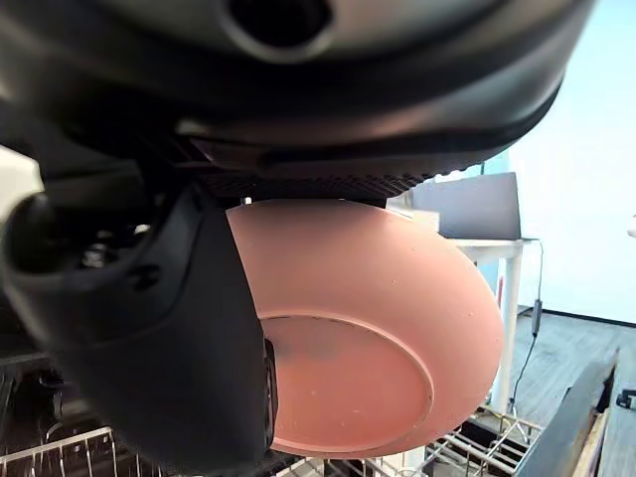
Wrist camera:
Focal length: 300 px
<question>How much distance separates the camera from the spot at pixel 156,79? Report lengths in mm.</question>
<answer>Approximately 45 millimetres</answer>
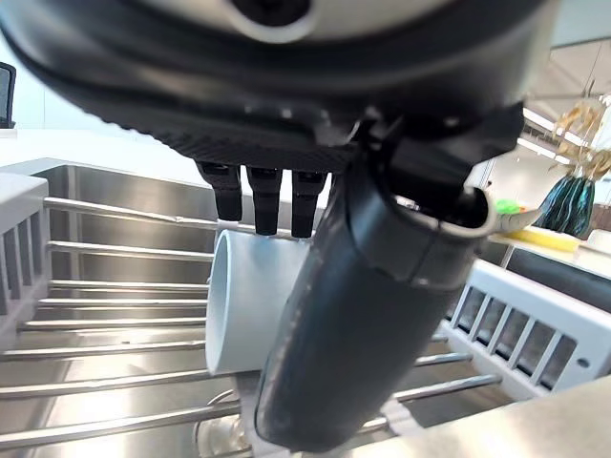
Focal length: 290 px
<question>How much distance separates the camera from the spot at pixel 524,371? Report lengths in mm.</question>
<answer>Approximately 230 millimetres</answer>
